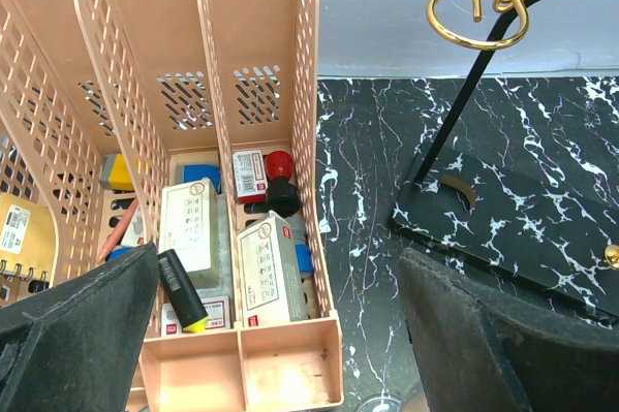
### whats the distance gripper tips -> the peach organiser at 269,365
(A) 11.1in
(B) 5.2in
(C) 23.6in
(D) 50.2in
A

